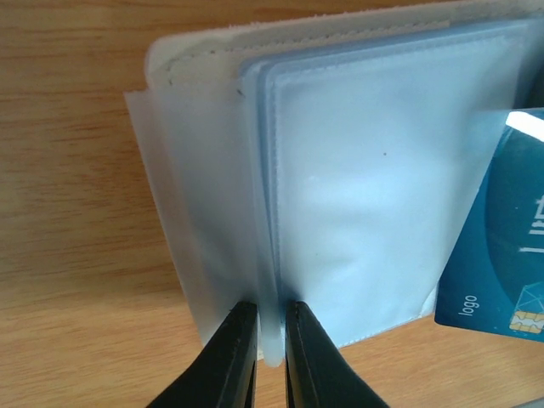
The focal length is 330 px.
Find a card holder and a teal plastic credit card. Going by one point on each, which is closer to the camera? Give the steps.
Card holder: at (327, 169), depth ≈ 7.4 cm
Teal plastic credit card: at (491, 280), depth ≈ 9.9 cm
Comparison: 7.4 < 9.9
Answer: card holder
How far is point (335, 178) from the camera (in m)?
0.076
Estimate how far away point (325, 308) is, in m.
0.101
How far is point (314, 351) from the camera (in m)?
0.064
